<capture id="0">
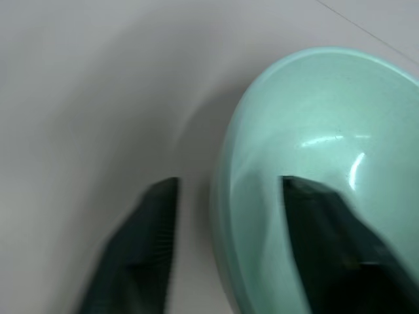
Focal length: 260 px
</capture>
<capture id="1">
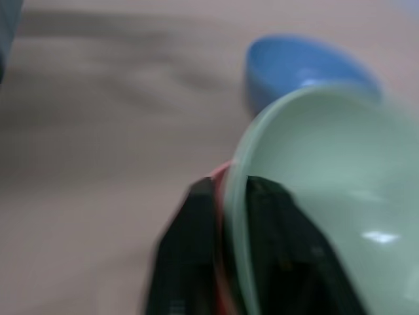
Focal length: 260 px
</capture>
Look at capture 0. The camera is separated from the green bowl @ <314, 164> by 6 inches.
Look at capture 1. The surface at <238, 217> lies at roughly 3 inches from the camera.
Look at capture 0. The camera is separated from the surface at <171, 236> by 3 inches.
